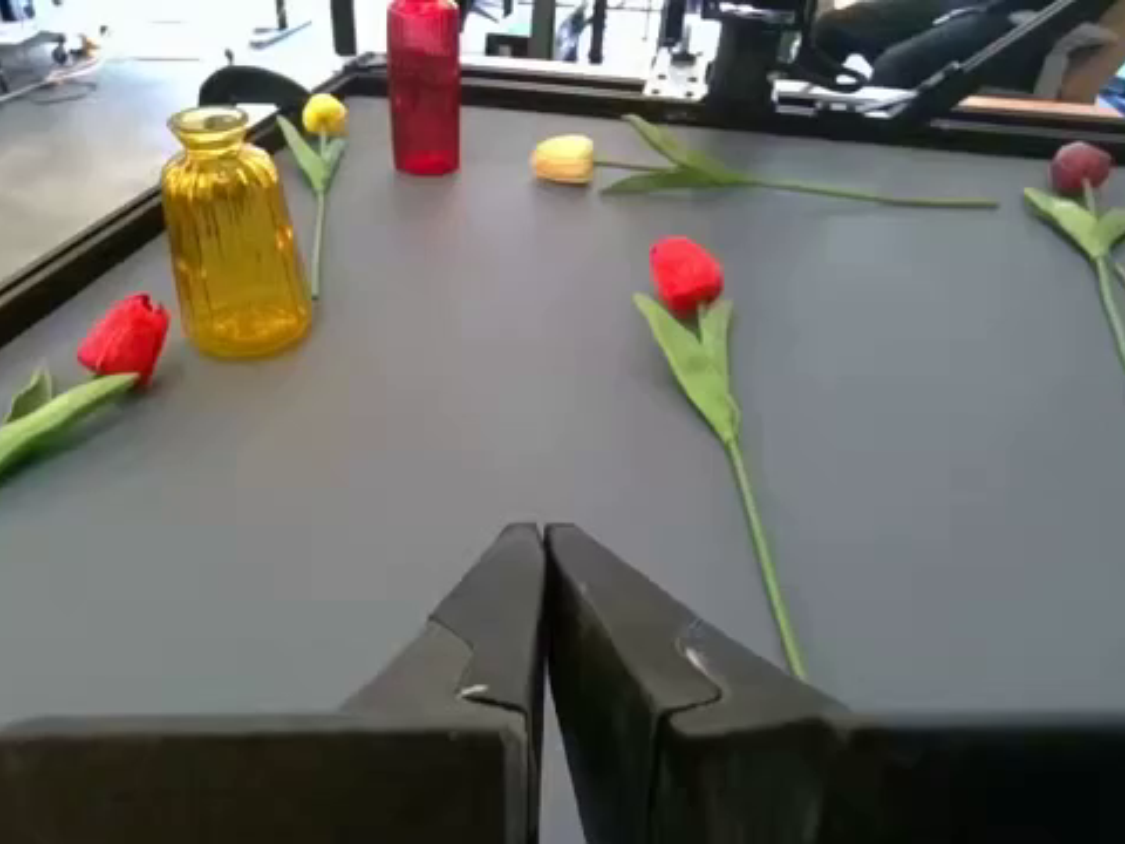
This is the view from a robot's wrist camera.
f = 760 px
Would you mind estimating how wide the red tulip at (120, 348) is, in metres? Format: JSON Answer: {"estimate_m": 0.030}
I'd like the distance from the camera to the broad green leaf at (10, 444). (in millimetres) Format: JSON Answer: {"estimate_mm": 309}
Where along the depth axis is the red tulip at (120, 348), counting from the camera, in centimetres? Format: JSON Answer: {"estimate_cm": 34.3}
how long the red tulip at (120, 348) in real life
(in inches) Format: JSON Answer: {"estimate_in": 1.7}
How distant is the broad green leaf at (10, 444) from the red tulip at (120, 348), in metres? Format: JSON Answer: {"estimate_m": 0.063}
